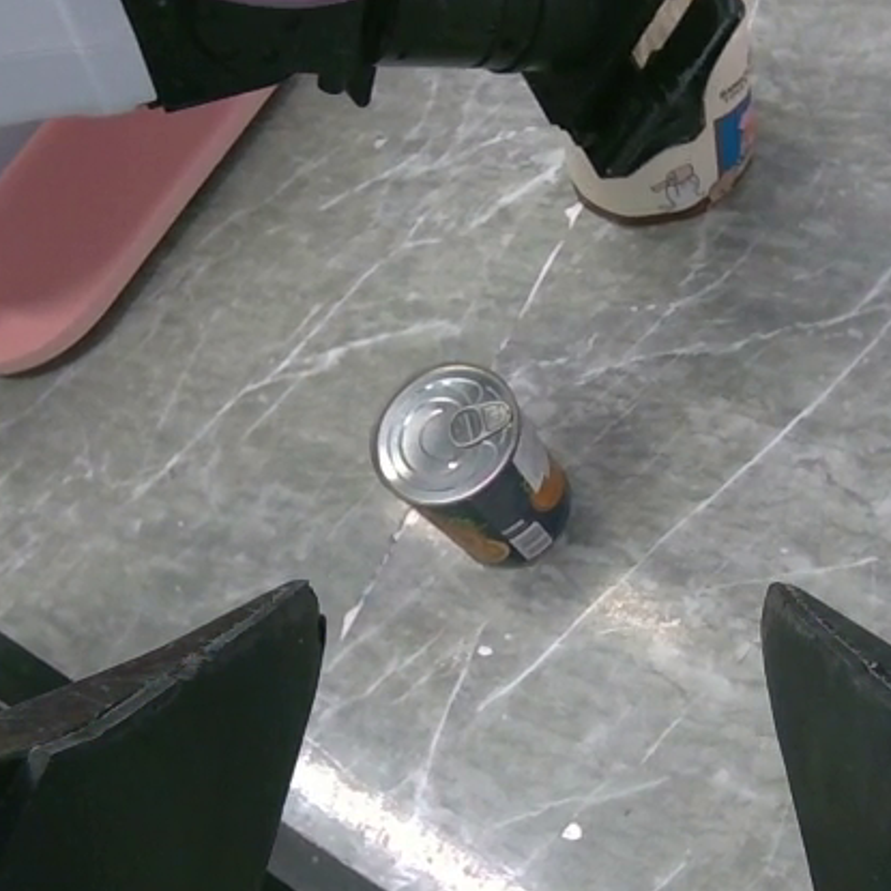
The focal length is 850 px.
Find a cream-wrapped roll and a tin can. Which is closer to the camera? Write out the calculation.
Cream-wrapped roll: pixel (683, 181), depth ≈ 50.7 cm
Tin can: pixel (458, 451), depth ≈ 39.6 cm
Depths: 39.6 < 50.7
Answer: tin can
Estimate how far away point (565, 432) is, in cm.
50.6
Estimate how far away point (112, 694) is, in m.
0.092
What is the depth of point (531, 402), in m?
0.519
